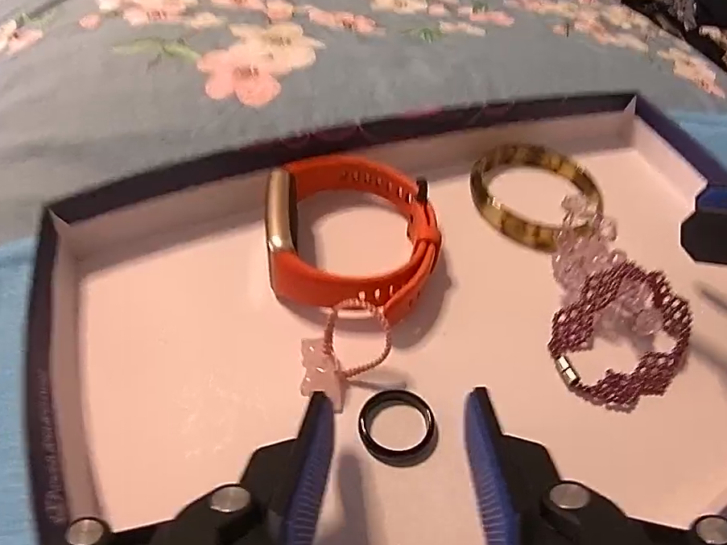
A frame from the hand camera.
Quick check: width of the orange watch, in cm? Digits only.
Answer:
5.9
